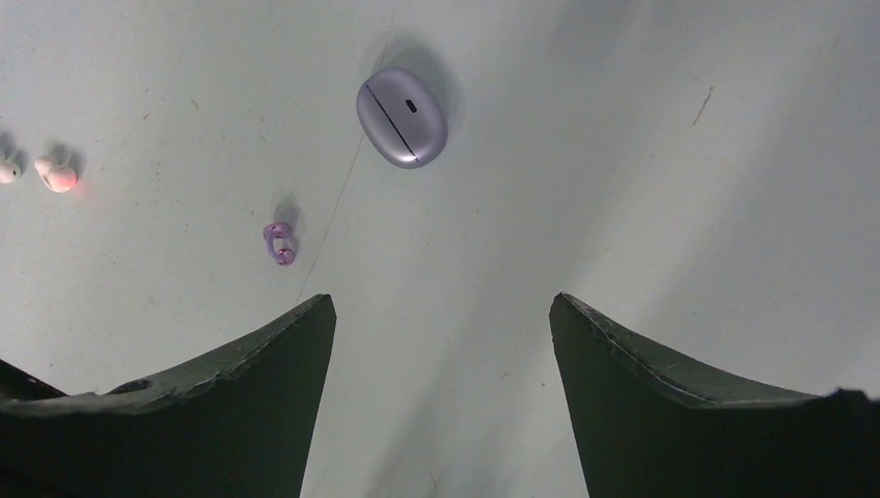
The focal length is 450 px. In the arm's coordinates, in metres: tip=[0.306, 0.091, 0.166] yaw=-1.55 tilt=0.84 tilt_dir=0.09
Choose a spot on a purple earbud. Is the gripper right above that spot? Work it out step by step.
Purple earbud: at (276, 232)
Where the gripper would land: (462, 264)
Offset right in the picture ≈ -0.123 m
Offset up in the picture ≈ 0.022 m
Picture right, in the arm's axes = (cos(yaw), sin(yaw)) = (cos(-1.55), sin(-1.55)) = (0.021, -1.000)
Picture up, in the arm's axes = (-sin(yaw), cos(yaw)) = (1.000, 0.021)
Move = offset right × picture right + offset up × picture up = -0.123 × (0.021, -1.000) + 0.022 × (1.000, 0.021) = (0.019, 0.123) m
Goal = tip + move = (0.306, 0.091) + (0.019, 0.123) = (0.325, 0.214) m
Distance to move = √(0.019² + 0.123²) = 0.124 m
Lined up (within 0.02 m)? 0.124 ≥ 0.02, so no
